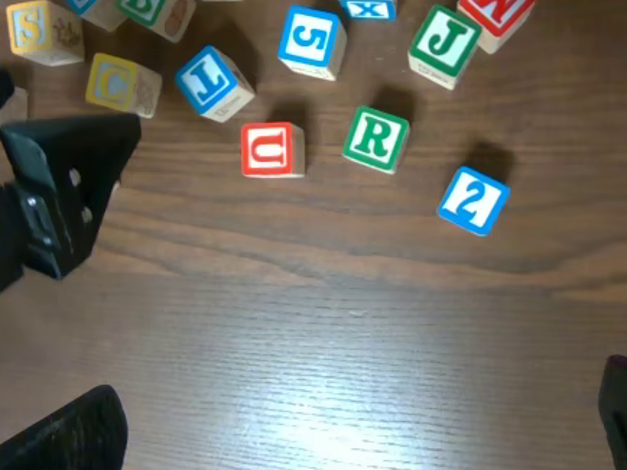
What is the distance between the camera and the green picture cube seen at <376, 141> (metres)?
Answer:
0.260 m
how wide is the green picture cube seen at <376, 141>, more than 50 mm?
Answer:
No
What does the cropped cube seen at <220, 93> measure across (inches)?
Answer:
1.3 in
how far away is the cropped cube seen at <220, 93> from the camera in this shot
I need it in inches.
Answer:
10.8 in
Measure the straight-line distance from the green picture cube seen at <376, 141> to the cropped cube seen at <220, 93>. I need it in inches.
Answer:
3.8 in
